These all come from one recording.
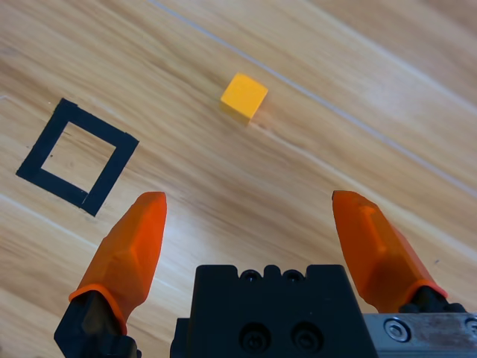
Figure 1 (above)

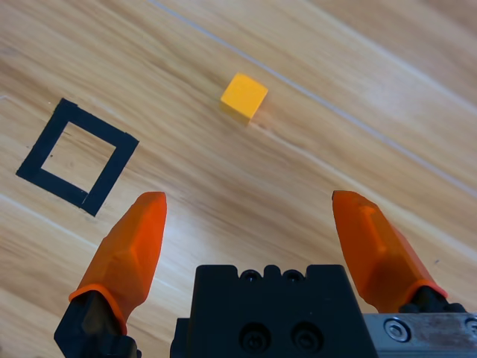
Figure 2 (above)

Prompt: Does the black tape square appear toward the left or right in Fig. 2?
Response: Left.

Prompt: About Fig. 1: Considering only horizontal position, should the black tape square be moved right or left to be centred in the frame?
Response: Right.

